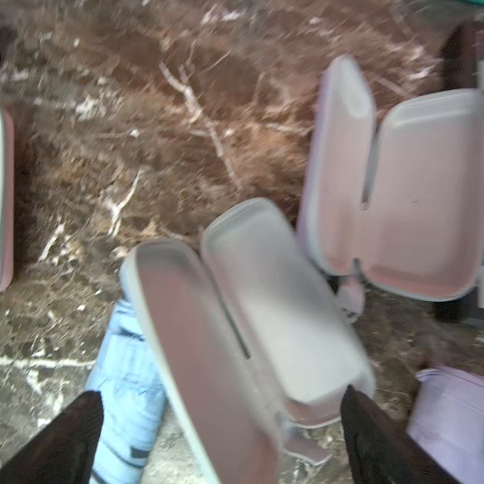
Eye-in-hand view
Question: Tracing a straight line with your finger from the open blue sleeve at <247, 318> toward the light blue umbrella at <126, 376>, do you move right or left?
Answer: left

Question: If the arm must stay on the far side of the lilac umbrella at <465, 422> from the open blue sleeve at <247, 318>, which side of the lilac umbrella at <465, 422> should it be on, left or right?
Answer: right

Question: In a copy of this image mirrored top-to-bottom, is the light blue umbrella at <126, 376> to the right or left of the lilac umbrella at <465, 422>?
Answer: left

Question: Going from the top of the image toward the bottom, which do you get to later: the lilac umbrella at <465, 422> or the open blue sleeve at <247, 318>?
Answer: the lilac umbrella

